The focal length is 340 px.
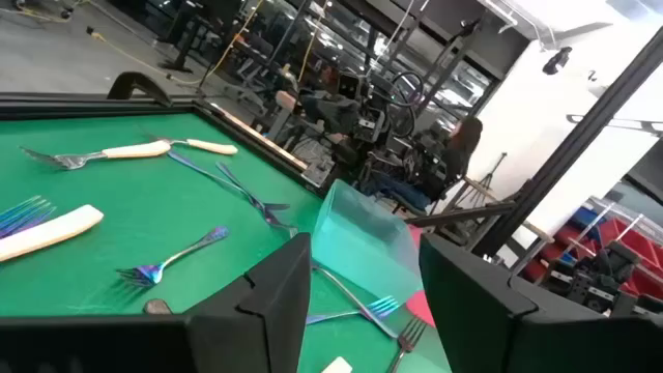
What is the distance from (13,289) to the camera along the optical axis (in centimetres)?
22.3

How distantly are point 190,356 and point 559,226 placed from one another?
4.727m

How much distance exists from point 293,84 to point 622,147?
377.5cm

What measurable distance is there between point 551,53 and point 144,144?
5264 mm

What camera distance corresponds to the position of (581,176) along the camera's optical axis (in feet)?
12.497

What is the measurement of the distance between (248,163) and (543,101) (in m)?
4.686

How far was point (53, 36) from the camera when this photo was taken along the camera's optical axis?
281.3cm

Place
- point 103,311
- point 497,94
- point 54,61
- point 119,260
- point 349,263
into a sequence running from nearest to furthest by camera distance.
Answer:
point 103,311, point 119,260, point 349,263, point 54,61, point 497,94

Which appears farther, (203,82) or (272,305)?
(203,82)

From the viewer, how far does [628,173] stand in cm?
383.8

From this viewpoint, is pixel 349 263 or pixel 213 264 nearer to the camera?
pixel 213 264

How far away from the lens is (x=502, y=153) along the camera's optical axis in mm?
4437

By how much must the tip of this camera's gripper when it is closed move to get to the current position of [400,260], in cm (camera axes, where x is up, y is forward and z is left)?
(-11.0, 50.3, -10.9)

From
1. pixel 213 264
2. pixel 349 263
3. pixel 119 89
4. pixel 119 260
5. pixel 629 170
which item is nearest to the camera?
pixel 119 260

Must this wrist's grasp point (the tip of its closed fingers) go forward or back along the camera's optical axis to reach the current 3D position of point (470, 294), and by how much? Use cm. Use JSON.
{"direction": "back", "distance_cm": 3.6}

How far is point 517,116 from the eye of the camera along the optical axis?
4.449m

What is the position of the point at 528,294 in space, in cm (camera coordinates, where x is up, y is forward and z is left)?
(-2.1, 6.5, -3.8)

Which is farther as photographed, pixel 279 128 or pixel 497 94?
pixel 497 94

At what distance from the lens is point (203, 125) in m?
0.705

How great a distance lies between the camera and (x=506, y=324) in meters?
0.061

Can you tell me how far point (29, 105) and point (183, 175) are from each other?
0.603 feet

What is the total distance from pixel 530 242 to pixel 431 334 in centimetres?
390.5

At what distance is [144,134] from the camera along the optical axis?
0.516m

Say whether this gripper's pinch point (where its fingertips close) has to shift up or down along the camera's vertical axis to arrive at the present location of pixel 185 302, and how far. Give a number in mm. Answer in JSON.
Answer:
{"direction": "down", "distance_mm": 80}

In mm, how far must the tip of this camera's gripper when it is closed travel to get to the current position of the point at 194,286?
262

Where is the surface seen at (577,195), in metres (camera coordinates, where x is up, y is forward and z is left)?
(-0.064, 3.837, -2.800)

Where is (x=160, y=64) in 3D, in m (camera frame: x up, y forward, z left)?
(1.446, 3.852, 2.024)
